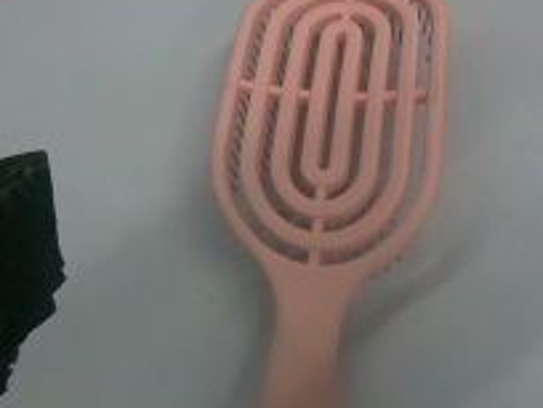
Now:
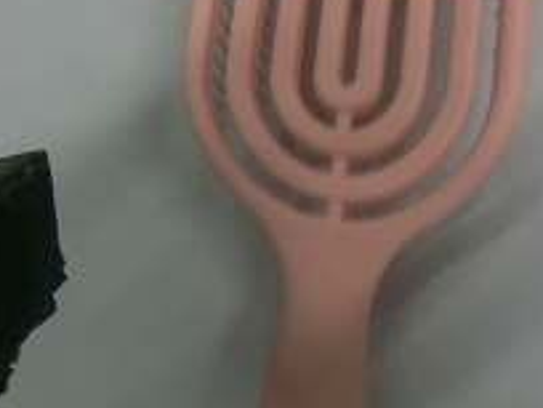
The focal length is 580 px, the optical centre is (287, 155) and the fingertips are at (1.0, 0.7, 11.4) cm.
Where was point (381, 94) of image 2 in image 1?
[347, 177]
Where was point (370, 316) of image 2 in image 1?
[339, 341]
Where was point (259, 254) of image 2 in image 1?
[259, 303]
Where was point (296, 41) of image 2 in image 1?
[289, 141]
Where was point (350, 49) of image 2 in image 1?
[325, 146]
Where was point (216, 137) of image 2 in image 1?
[232, 207]
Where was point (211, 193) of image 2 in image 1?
[224, 257]
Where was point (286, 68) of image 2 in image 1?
[281, 159]
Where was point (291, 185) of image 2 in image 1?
[283, 240]
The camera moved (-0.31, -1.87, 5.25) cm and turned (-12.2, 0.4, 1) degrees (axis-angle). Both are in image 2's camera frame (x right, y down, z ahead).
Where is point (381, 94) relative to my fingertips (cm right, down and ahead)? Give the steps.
Match in image 1: (347, 177)
Lens distortion: small
With the camera's turn undone = (347, 177) rotated by (12.2, -0.4, -1) degrees = (343, 51)
Shift in y = 51 - 94 = -43 px
Pixels from centre = 51 - 155 = -104 px
Depth = (focal length · move down - pixels from centre · move ahead) / shift = (580 · (-1.87) - (-104) · 5.25) / (-43) = (-1084.6 - (-546)) / (-43) = -538.6 / (-43) = 12.5 cm
Right of the camera = (x - centre x) · depth / focal length = (381 - 287) · 12.5 / 580 = 2.0 cm
Down from the camera = (y - centre y) · depth / focal length = (94 - 155) · 12.5 / 580 = -1.3 cm
Offset = (right, down, depth) - fingertips = (2.0, -1.3, 12.5) - (1.0, 0.7, 11.4) = (1.0, -2.0, 1.1) cm
Is that point where the fingertips would close? no
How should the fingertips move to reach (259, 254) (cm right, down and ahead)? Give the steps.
Match in image 1: (259, 303)
Lens distortion: small
With the camera's turn undone = (259, 303) rotated by (12.2, -0.4, -1) degrees = (257, 177)
Shift in y = 177 - 254 = -77 px
Pixels from centre = 177 - 155 = 22 px
Depth = (focal length · move down - pixels from centre · move ahead) / shift = (580 · (-1.87) - 22 · 5.25) / (-77) = (-1084.6 - 115.5) / (-77) = -1200.1 / (-77) = 15.6 cm
Right of the camera = (x - centre x) · depth / focal length = (259 - 287) · 15.6 / 580 = -0.8 cm
Down from the camera = (y - centre y) · depth / focal length = (254 - 155) · 15.6 / 580 = 2.7 cm
Offset = (right, down, depth) - fingertips = (-0.8, 2.7, 15.6) - (1.0, 0.7, 11.4) = (-1.8, 2.0, 4.2) cm
Is that point where the fingertips would close? no
